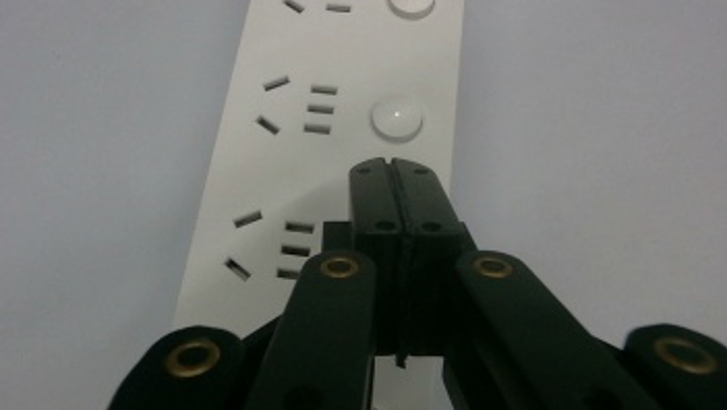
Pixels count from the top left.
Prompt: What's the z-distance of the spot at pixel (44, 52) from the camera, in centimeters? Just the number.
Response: 17.8

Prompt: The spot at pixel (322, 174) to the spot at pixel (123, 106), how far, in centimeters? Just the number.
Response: 9.6

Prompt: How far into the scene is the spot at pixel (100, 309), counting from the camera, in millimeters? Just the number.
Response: 144

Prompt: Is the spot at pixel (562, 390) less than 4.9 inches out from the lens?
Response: yep

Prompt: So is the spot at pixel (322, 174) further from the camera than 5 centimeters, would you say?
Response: yep

